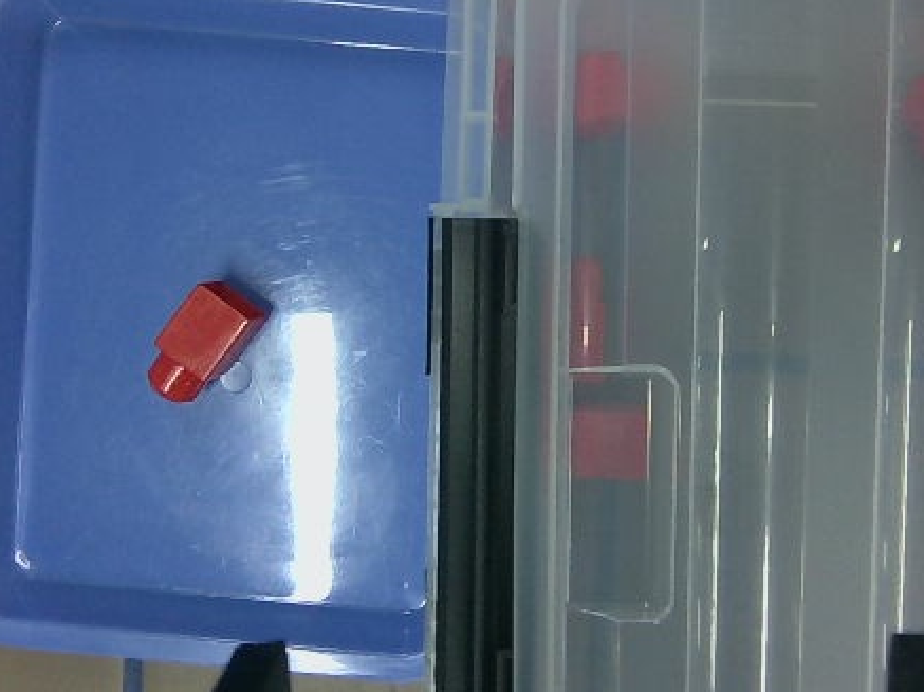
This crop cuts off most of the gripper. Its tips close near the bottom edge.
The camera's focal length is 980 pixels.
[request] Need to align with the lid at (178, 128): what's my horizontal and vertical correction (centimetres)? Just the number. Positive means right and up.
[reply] (-17.5, 10.8)
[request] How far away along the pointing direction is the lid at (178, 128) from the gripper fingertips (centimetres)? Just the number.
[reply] 33.2
